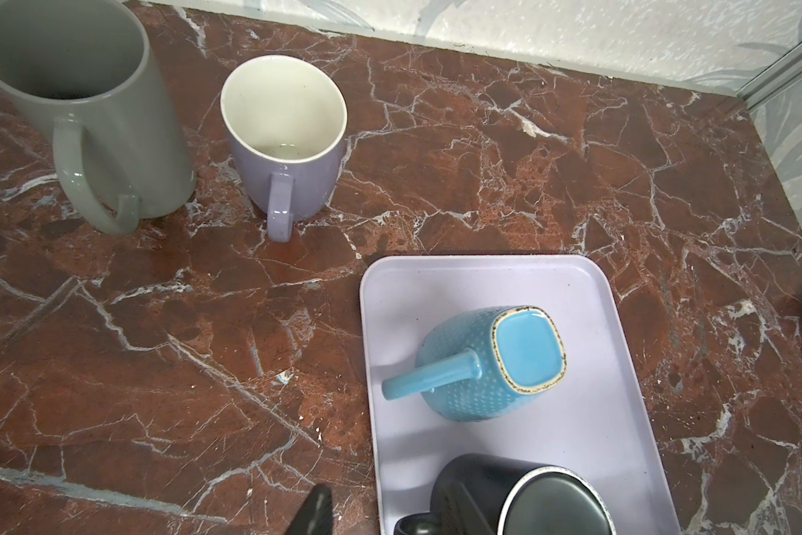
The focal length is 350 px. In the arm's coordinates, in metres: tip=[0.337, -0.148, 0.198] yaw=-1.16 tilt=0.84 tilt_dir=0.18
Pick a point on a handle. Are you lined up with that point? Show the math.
Handle: pixel (459, 366)
Spot straight below the gripper: (325, 463)
Offset right in the image ~ 0.074 m
Offset up in the image ~ 0.056 m
Image right, in the arm's axes = (cos(yaw), sin(yaw)) = (cos(-1.16), sin(-1.16)) = (0.399, -0.917)
Image up, in the arm's axes = (-sin(yaw), cos(yaw)) = (0.917, 0.399)
Move = offset right * image right + offset up * image up = 0.074 * (0.399, -0.917) + 0.056 * (0.917, 0.399) = (0.081, -0.046) m
Target = tip + move = (0.337, -0.148) + (0.081, -0.046) = (0.418, -0.194) m
Length of the move = sqrt(0.081**2 + (-0.046)**2) = 0.093 m
Lined up (within 0.02 m)? 0.093 >= 0.02, so no
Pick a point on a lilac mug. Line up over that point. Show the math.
Lilac mug: pixel (282, 103)
Spot straight below the gripper: (325, 463)
Offset right in the image ~ -0.055 m
Offset up in the image ~ 0.265 m
Image right, in the arm's axes = (cos(yaw), sin(yaw)) = (cos(-1.16), sin(-1.16)) = (0.399, -0.917)
Image up, in the arm's axes = (-sin(yaw), cos(yaw)) = (0.917, 0.399)
Move = offset right * image right + offset up * image up = -0.055 * (0.399, -0.917) + 0.265 * (0.917, 0.399) = (0.221, 0.156) m
Target = tip + move = (0.337, -0.148) + (0.221, 0.156) = (0.558, 0.008) m
Length of the move = sqrt(0.221**2 + 0.156**2) = 0.271 m
Already lined up (within 0.02 m)? 0.271 >= 0.02, so no
